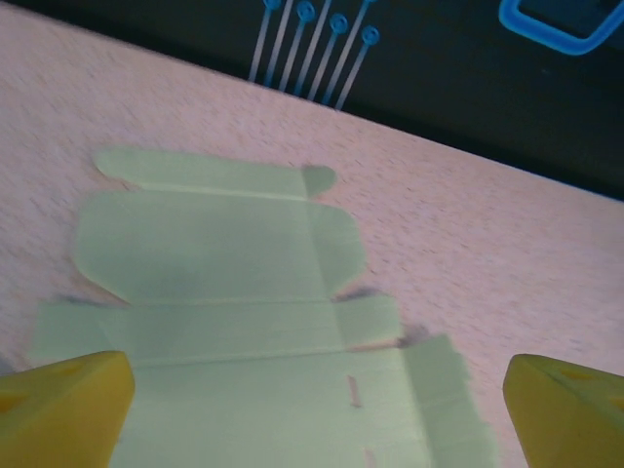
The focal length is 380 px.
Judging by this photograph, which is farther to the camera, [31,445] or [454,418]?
[454,418]

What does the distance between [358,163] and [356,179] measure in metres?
0.028

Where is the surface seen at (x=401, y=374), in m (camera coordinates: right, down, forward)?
(0.065, 0.104, 0.277)

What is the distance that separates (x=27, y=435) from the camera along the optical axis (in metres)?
0.062

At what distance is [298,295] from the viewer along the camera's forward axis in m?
0.288

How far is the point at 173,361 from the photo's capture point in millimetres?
231

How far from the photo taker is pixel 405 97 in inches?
18.48

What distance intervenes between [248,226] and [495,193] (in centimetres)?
32.3

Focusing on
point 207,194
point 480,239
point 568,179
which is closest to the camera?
point 207,194

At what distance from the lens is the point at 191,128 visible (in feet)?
1.164

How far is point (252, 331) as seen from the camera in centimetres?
25.9

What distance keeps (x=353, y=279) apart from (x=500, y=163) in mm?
329

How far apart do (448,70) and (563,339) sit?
1.028 feet

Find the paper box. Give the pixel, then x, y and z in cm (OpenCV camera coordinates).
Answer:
(229,292), at (-5.9, 4.2, 27.0)

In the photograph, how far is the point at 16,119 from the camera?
0.296m

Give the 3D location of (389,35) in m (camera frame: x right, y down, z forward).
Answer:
(0.084, -0.215, 0.410)

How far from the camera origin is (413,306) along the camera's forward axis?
1.044 feet

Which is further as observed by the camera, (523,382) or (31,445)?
(523,382)
